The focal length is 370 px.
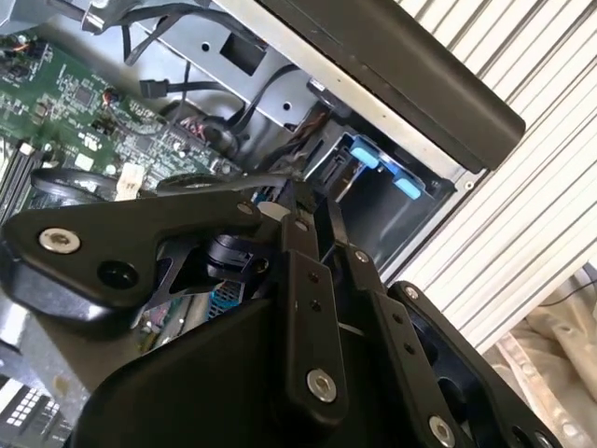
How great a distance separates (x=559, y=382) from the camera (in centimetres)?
61.1

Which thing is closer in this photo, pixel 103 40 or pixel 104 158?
pixel 103 40

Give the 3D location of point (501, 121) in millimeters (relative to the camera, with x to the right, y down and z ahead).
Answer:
(102, -51, 183)

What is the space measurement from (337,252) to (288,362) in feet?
0.21

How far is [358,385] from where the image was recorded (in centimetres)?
7.6

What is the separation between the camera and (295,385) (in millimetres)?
61

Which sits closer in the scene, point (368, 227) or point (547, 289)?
point (368, 227)

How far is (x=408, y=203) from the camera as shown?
24.4cm

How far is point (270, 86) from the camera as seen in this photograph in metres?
0.24

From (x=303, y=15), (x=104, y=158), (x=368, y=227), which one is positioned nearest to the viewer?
(x=303, y=15)

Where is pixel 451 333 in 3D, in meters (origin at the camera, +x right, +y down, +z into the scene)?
(0.043, 0.031, 0.104)

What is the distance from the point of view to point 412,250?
21.2 centimetres

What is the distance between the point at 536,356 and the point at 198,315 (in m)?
0.63

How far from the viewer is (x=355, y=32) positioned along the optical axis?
0.16 metres

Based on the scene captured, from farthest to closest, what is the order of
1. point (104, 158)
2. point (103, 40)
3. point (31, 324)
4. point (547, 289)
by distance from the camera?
point (547, 289)
point (104, 158)
point (103, 40)
point (31, 324)

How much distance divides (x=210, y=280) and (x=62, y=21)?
0.31m

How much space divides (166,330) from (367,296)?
0.895 feet

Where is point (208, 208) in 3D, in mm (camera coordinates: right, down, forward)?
(-24, -4, 100)

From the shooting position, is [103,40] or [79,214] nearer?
[79,214]

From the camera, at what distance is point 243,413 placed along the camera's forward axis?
0.199 feet

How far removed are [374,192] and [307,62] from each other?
0.14 meters

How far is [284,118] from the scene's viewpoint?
0.24 meters

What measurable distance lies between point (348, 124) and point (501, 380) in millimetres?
150
